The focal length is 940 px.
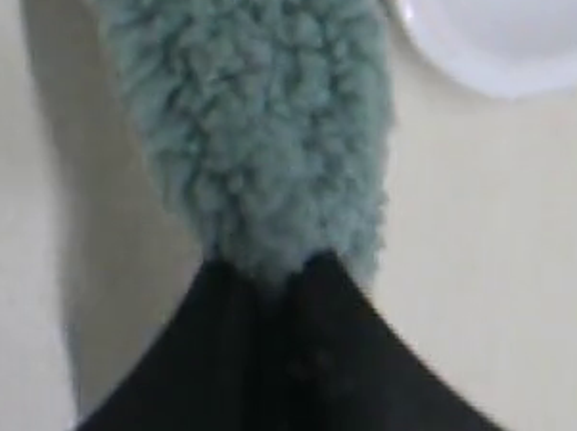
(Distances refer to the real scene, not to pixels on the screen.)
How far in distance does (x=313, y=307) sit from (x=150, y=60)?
0.136 ft

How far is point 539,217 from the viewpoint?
20.0 centimetres

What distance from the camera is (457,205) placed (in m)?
0.189

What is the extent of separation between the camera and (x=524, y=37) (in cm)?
17.8

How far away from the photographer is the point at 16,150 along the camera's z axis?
145 mm

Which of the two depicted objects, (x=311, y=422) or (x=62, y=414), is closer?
(x=311, y=422)

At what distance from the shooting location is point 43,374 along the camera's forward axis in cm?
16.3

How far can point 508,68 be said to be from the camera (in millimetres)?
178

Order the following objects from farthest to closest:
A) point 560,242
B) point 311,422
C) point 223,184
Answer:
1. point 560,242
2. point 223,184
3. point 311,422

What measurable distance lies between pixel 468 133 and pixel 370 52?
0.194 ft

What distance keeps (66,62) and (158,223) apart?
3.3cm

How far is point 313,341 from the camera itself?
0.094m

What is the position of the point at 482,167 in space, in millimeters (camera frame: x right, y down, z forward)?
(38, -10, 187)

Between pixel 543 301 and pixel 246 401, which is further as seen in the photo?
pixel 543 301

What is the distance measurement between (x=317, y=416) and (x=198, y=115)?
0.156 feet

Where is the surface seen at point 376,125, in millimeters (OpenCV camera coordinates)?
(12, -12, 129)

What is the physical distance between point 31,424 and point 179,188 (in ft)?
0.220

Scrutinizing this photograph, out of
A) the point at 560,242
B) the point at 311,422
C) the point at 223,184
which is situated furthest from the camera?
the point at 560,242

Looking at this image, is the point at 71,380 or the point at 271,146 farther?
the point at 71,380

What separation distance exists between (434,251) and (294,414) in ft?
0.298

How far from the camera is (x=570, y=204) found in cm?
20.2

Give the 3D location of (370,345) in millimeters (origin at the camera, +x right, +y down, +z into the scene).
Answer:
(8, 12, 93)

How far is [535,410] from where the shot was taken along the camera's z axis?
22.3 centimetres
